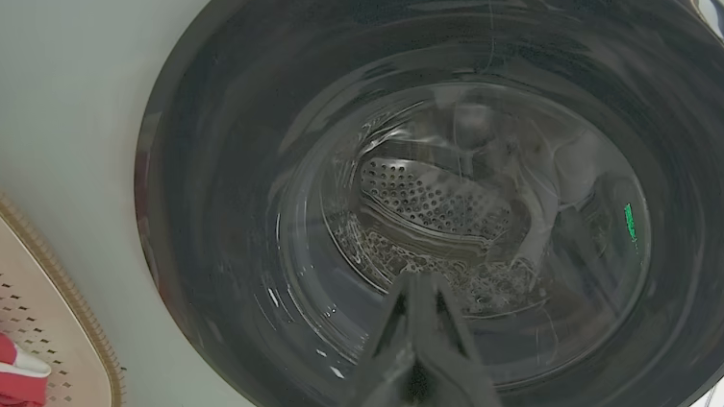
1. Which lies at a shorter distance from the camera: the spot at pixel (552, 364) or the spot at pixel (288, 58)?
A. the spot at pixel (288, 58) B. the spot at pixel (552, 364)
A.
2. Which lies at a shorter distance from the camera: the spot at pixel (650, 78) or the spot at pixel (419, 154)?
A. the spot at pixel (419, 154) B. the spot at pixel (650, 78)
B.
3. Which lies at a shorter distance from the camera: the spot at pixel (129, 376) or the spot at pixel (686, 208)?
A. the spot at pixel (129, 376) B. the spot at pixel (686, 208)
B.
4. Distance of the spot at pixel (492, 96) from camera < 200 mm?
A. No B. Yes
A.
